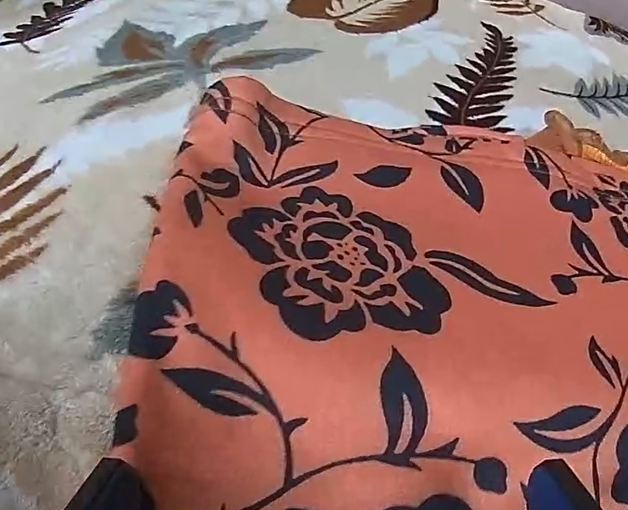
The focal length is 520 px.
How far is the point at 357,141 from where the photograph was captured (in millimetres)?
231

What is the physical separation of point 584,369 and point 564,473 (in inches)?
3.11

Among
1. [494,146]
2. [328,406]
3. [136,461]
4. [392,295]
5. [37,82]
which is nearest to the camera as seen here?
[136,461]

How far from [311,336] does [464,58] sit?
30.3 cm

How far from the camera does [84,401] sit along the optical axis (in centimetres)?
15.5

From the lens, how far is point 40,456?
0.138 metres

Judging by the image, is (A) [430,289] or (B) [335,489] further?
(A) [430,289]

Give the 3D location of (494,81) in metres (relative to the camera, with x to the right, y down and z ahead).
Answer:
(0.132, -0.133, 0.351)

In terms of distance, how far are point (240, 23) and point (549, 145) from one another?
0.819ft

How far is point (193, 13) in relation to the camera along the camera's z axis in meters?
0.379

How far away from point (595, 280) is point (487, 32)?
0.308m

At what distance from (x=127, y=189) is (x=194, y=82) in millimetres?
108

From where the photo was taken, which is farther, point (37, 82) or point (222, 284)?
point (37, 82)

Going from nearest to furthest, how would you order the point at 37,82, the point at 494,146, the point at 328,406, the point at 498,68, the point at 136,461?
1. the point at 136,461
2. the point at 328,406
3. the point at 494,146
4. the point at 37,82
5. the point at 498,68

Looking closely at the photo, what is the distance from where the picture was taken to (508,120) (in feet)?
1.027

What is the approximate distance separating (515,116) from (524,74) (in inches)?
3.01

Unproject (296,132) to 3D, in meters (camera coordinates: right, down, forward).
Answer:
(-0.008, -0.056, 0.230)

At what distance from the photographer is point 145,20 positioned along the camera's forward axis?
0.367 m

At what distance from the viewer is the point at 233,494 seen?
12.7 cm

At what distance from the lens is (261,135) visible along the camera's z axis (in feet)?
0.733

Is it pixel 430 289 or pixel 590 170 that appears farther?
pixel 590 170

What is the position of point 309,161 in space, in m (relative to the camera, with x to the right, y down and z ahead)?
(-0.002, -0.041, 0.221)

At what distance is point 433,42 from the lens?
382 millimetres
